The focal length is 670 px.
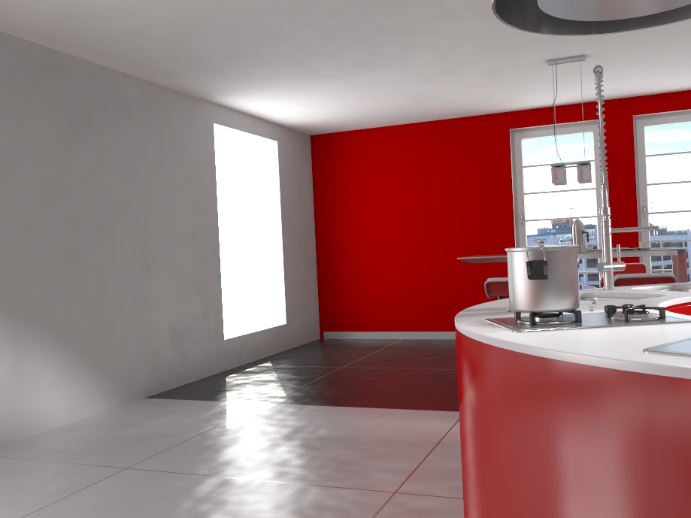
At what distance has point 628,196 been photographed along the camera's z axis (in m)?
7.09

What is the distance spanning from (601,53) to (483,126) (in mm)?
2356

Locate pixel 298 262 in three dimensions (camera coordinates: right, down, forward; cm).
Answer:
(-57, 4, 803)

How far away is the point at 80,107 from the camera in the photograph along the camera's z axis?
16.0ft

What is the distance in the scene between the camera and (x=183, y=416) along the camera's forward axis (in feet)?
15.4

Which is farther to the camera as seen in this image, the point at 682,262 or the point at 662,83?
the point at 662,83

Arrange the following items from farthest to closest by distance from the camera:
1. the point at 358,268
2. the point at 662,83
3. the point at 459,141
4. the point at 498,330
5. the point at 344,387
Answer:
the point at 358,268
the point at 459,141
the point at 662,83
the point at 344,387
the point at 498,330

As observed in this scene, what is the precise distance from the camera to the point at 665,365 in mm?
1111

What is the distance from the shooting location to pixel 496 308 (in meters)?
2.23

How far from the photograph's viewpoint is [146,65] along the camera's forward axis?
5.14 m

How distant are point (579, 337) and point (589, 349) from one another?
174 millimetres

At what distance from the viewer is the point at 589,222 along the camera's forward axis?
24.2 ft

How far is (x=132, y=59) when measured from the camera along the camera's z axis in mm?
4986

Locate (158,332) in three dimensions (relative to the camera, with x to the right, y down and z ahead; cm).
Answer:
(-156, 61, 558)

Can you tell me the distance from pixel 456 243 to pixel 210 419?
4.15 m

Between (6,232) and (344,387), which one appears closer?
(6,232)

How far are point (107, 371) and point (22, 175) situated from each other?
5.11ft

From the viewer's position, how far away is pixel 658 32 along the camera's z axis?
4.87 metres

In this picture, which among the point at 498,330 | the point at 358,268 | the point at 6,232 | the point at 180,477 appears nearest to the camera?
the point at 498,330

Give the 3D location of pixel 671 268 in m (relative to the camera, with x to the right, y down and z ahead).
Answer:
(3.48, 0.10, 7.07)

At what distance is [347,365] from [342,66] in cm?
278

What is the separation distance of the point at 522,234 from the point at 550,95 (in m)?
1.63
